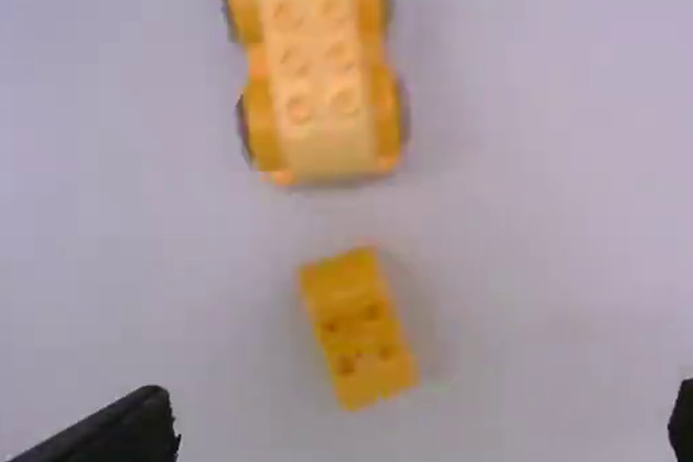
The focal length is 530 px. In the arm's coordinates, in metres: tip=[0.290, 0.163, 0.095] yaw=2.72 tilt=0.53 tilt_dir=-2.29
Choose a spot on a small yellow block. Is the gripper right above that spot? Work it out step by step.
Small yellow block: pixel (356, 328)
Spot straight below the gripper: (379, 325)
Offset right in the picture ≈ -0.009 m
Offset up in the picture ≈ -0.001 m
Picture right, in the arm's axes = (cos(yaw), sin(yaw)) = (cos(2.72), sin(2.72)) = (-0.912, 0.409)
Picture up, in the arm's axes = (-sin(yaw), cos(yaw)) = (-0.409, -0.912)
Move = offset right × picture right + offset up × picture up = -0.009 × (-0.912, 0.409) + (-0.001) × (-0.409, -0.912) = (0.009, -0.003) m
Target = tip + move = (0.290, 0.163) + (0.009, -0.003) = (0.299, 0.160) m
Distance to move = √(0.009² + (-0.003)²) = 0.009 m
Lined up (within 0.02 m)? 0.009 < 0.02, so yes
